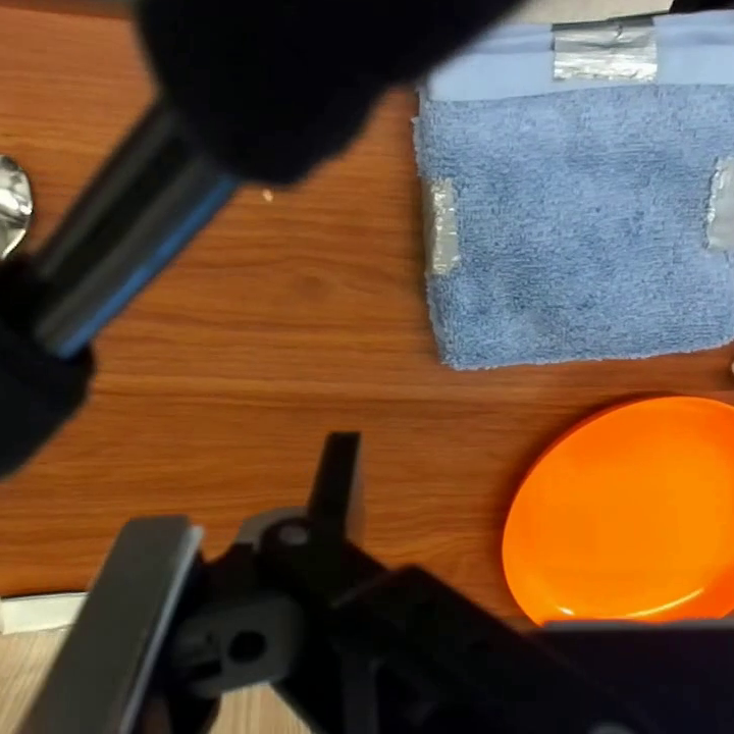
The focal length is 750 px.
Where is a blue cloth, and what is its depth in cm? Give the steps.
Location: (589, 278)
Edge pixels: (594, 84), (601, 358)
Size in the image = sqrt((601 - 594)^2 + (358 - 84)^2) = 274 px
Real size ≈ 14.2 cm
Depth = focal length * real size / size in the image = 750 * 14.2 / 274 = 38.9 cm
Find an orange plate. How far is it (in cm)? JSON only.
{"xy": [639, 538], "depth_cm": 48.4}
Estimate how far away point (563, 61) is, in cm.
35.8
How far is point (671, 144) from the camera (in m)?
0.379
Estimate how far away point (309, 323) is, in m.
0.403
